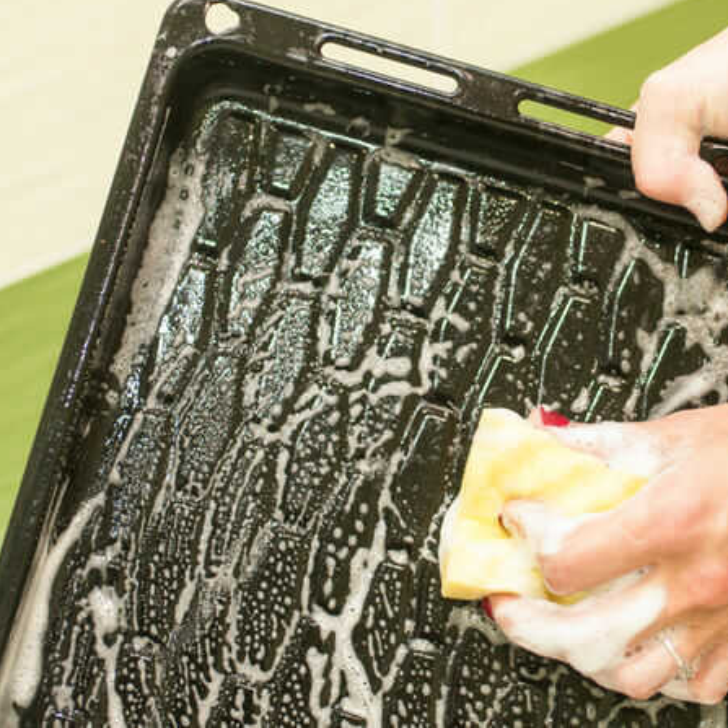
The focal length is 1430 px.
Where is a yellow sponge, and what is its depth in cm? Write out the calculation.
Location: (507, 481)
Opposite edges: (442, 590), (567, 447)
Size in pixels = sqrt((567 - 442)^2 + (590 - 447)^2) = 190 px
Real size: about 7.0 cm
Distance from the camera = focal length * real size / size in pixels = 1430 * 7.0 / 190 = 52.7 cm
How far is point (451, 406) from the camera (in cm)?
55.2
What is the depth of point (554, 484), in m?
0.528
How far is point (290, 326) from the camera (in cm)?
55.2
